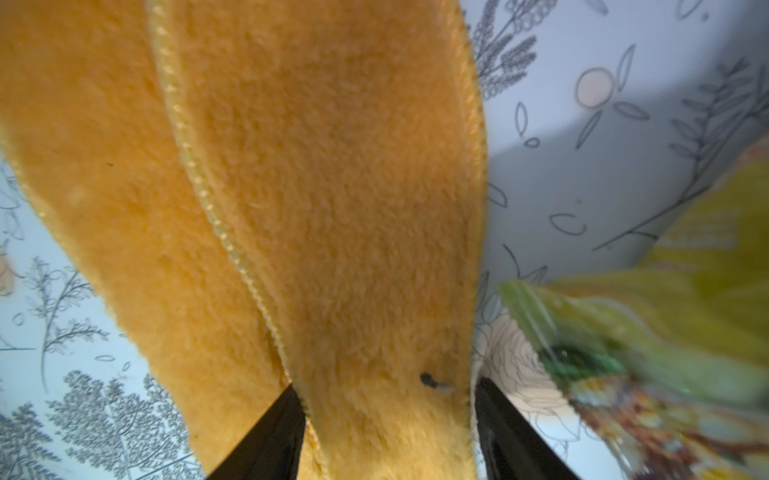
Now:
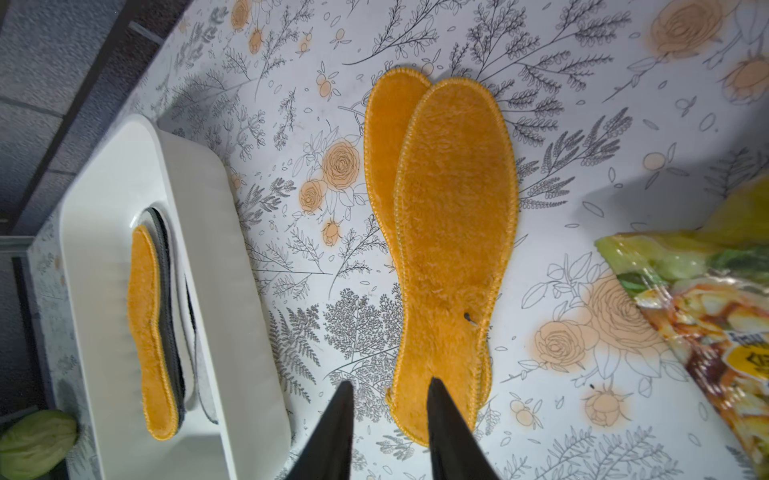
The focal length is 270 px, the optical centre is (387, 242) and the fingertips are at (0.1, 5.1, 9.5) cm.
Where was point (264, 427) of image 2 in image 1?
out of view
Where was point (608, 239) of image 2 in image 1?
[522, 288]
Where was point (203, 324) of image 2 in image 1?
out of view
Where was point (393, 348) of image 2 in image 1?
[192, 454]
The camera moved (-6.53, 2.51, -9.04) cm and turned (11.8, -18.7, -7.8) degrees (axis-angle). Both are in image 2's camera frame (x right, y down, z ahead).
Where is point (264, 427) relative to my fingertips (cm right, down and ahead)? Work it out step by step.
In image 1: out of view, so can't triangulate
Depth by eye ≈ 23.1 cm
Right of the camera ≈ -10.6 cm
Down from the camera ≈ 14.9 cm
From the fingertips = (right, down, depth) - fingertips = (-10.6, 14.9, 23.1) - (0.1, 5.1, 9.5) = (-10.7, 9.8, 13.6) cm
Between the fingers? no
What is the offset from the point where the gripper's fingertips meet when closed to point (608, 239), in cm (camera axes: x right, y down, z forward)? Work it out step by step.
In image 1: (522, 288)
Lens distortion: small
With the camera's turn undone = (522, 288) rotated by (-11.8, 18.7, 7.8) degrees = (662, 404)
Disparity in y = 404 - 239 = 165 px
Pixels from centre = 404 - 242 = 162 px
Depth = (focal length · move down - pixels from centre · move ahead) / disparity = (270 · 2.51 - 162 · (-9.04)) / 165 = (677.7 - (-1464.48)) / 165 = 2142.18 / 165 = 13.0 cm
Right of the camera = (x - centre x) · depth / focal length = (608 - 387) · 13.0 / 270 = 10.6 cm
Down from the camera = (y - centre y) · depth / focal length = (239 - 242) · 13.0 / 270 = -0.1 cm
From the fingertips = (right, down, depth) - fingertips = (10.6, -0.1, 13.0) - (0.1, 5.1, 9.5) = (10.5, -5.2, 3.5) cm
Between the fingers? no
